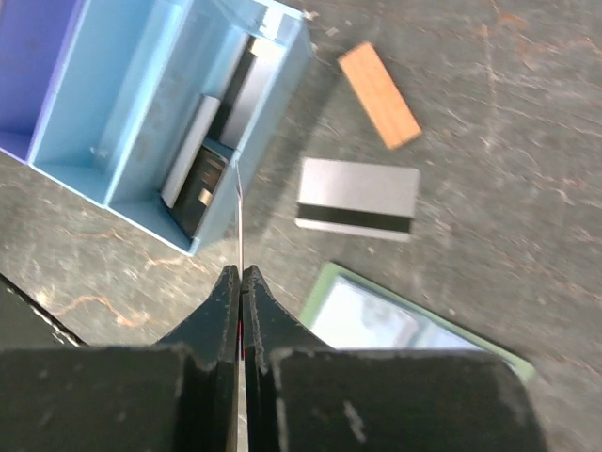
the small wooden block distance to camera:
285 mm
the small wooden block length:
76 mm
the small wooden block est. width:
25 mm
